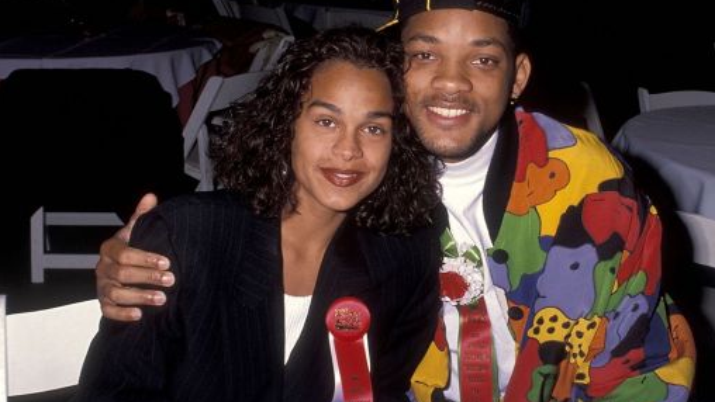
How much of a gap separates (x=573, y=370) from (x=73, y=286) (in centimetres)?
295

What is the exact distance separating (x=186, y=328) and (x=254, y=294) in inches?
5.8

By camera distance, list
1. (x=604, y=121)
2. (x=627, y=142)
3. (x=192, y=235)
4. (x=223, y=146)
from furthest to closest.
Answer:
(x=604, y=121) > (x=627, y=142) > (x=223, y=146) > (x=192, y=235)

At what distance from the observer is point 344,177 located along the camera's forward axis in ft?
5.63

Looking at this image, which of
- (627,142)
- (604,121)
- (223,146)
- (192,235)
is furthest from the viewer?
(604,121)

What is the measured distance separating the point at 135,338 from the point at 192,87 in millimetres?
3225

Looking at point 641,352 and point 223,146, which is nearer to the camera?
point 641,352

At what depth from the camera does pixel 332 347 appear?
5.56ft

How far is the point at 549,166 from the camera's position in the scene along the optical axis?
1.82m

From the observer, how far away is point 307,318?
1693 millimetres

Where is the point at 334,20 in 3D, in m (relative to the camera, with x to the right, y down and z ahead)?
(-0.24, -1.91, 8.51)

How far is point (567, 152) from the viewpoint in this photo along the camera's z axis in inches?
72.3

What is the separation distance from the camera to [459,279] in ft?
5.93

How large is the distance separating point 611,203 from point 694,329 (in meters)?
1.13

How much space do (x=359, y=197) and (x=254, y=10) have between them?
532 cm

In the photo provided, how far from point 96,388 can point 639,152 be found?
255cm

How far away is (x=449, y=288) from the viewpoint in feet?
5.95

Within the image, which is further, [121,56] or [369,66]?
[121,56]

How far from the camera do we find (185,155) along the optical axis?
3903 millimetres

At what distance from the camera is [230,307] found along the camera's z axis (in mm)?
1618

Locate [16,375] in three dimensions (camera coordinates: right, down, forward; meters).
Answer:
(-0.66, 0.34, 1.58)

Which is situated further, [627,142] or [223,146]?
[627,142]

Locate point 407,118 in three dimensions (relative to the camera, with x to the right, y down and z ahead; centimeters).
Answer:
(12, -19, 186)
